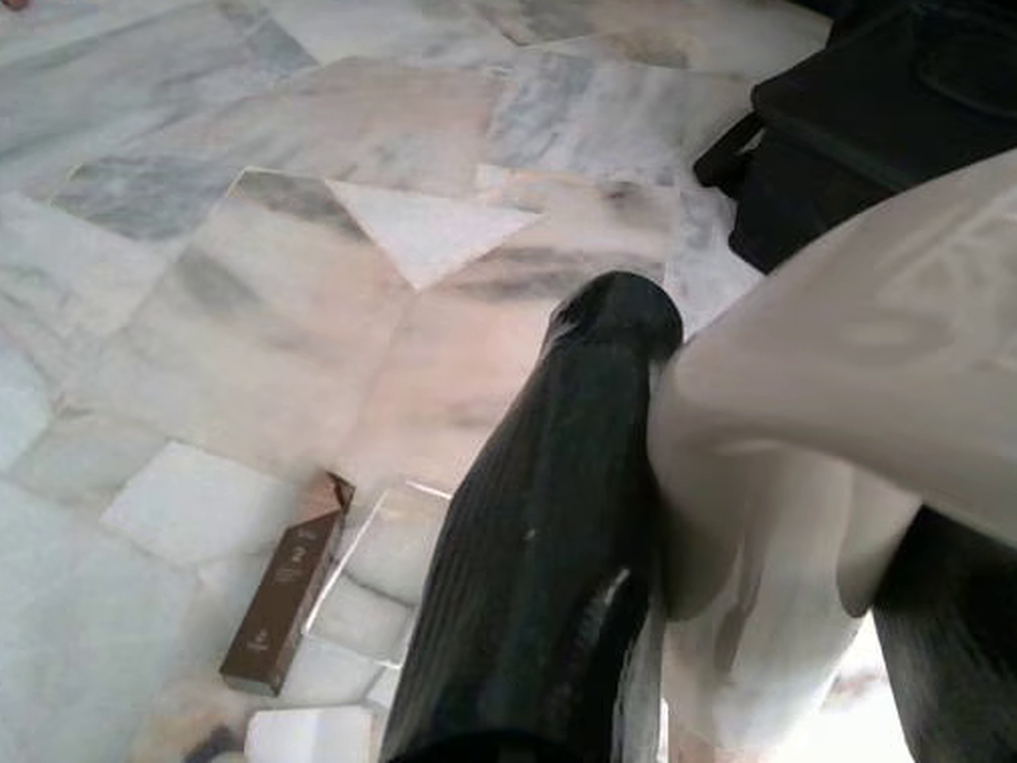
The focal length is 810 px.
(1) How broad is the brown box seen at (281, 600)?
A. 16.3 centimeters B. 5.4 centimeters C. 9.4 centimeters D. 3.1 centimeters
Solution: B
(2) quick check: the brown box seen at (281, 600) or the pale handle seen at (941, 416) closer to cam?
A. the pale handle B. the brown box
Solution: A
